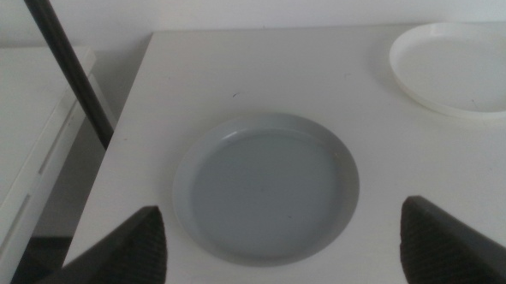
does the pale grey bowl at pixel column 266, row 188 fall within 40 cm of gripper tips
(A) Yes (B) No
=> A
